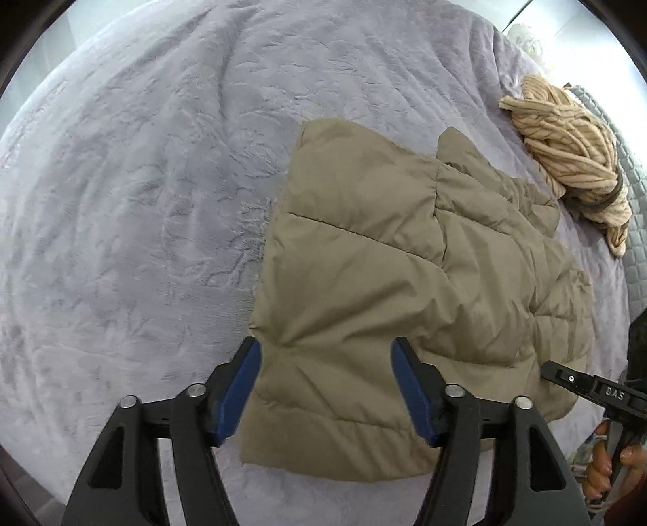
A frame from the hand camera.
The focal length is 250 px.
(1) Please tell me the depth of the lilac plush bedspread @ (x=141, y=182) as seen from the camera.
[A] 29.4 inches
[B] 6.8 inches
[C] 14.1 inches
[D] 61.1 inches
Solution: [B] 6.8 inches
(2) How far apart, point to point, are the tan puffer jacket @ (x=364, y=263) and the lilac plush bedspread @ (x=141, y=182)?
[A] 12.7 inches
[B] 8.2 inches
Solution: [B] 8.2 inches
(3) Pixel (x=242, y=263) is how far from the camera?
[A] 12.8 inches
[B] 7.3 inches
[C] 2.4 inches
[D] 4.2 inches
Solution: [B] 7.3 inches
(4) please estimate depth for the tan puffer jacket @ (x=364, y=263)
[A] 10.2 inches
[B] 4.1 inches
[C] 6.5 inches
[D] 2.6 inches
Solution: [C] 6.5 inches
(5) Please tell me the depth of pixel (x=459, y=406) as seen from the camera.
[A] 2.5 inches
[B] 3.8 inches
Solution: [A] 2.5 inches
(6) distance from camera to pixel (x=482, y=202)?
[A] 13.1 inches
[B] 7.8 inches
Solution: [B] 7.8 inches
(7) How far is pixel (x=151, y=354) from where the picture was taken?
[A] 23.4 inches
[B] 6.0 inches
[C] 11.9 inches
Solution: [B] 6.0 inches
